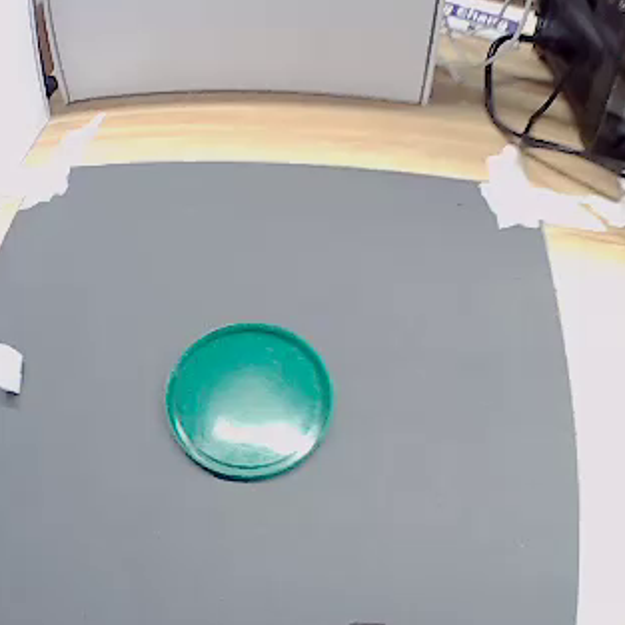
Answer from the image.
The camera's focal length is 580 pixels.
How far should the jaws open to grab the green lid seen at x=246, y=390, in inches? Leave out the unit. 3.3
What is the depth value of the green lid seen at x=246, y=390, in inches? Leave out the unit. 11.5
